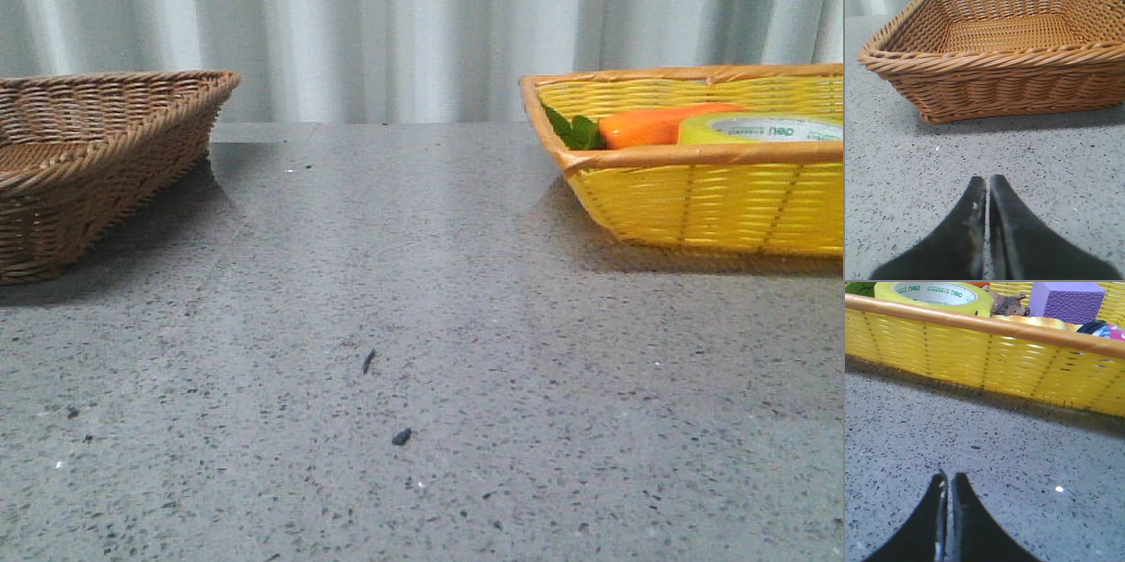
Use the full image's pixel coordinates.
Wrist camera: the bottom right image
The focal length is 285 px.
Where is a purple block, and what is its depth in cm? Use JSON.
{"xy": [1066, 299], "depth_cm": 30.3}
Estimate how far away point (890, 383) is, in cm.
24.1
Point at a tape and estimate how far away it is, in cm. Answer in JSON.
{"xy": [935, 294], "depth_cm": 31.2}
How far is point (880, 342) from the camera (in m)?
0.222
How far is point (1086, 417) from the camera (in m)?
0.228
